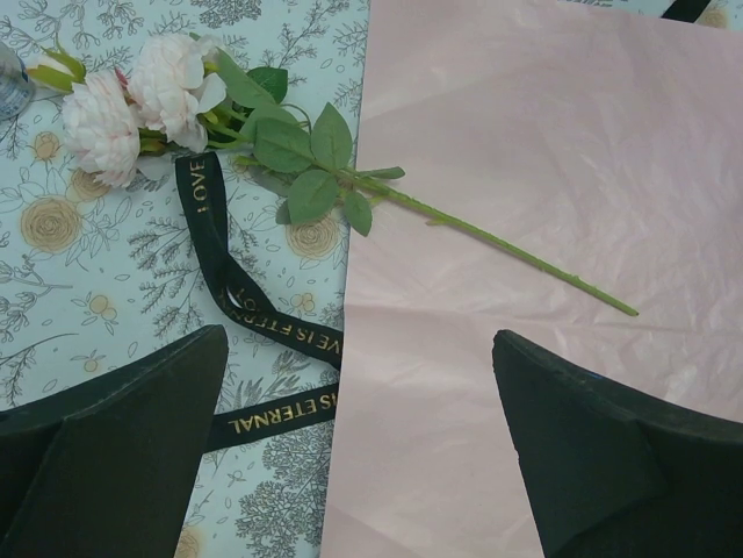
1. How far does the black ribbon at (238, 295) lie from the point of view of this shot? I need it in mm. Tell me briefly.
Somewhere near 319 mm.
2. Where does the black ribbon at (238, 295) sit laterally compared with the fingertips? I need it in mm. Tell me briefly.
86 mm to the left, roughly.
